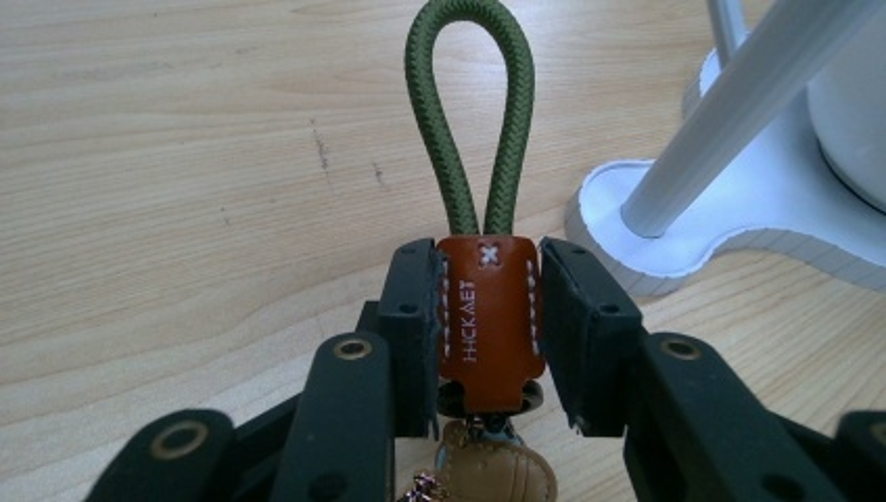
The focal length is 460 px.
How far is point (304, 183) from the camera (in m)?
0.19
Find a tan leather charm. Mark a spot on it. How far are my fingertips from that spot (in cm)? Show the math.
Where the fingertips would meet: pixel (481, 281), depth: about 11.4 cm
Tan leather charm: pixel (494, 471), depth: about 9.2 cm
Ahead = object depth - fingertip depth = 9.2 - 11.4 = -2.2 cm
Right of the fingertips: about 0.1 cm
Down from the fingertips: about 3.7 cm
Distance = sqrt(ahead^2 + right^2 + down^2) = sqrt((-2.2)^2 + 0.1^2 + 3.7^2) = 4.3 cm
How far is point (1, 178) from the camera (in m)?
0.17
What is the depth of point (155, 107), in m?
0.20
